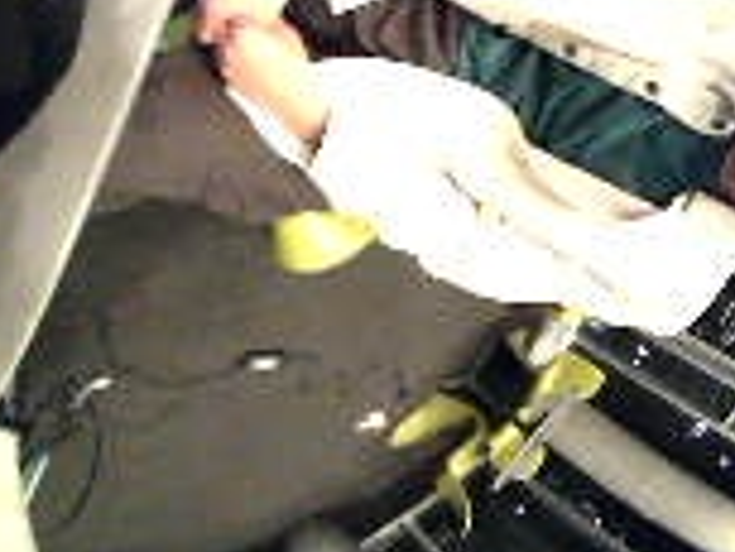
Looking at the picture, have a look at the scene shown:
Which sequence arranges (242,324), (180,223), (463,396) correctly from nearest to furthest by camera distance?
(180,223), (242,324), (463,396)

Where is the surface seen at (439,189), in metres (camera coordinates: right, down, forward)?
(0.080, -0.094, 0.388)

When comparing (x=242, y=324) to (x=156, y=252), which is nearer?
(x=156, y=252)

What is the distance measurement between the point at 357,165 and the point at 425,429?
2487 mm

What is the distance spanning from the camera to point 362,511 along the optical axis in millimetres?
3088

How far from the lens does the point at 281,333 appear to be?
1367mm

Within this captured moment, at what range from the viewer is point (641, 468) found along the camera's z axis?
248.9cm

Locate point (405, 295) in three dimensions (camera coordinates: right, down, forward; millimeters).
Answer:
(176, 92, 1690)

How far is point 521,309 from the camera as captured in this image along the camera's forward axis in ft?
8.88

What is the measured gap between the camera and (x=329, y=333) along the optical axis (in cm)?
152.0

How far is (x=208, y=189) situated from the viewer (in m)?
0.35

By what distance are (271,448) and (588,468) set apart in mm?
2802

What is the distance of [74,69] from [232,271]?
1.03 meters

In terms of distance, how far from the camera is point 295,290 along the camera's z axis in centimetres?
129.4

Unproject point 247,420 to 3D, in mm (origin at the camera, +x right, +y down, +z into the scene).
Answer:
(-511, 632, 1527)

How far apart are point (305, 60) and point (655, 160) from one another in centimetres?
39.6

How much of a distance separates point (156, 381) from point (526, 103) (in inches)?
52.61

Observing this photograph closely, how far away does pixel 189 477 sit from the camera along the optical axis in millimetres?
1542

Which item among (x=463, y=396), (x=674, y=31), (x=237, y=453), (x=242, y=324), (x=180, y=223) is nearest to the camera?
(x=674, y=31)

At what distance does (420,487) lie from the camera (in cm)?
341.2

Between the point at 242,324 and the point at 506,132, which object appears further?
the point at 242,324

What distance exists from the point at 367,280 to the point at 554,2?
49.76 inches

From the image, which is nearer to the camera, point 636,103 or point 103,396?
point 636,103
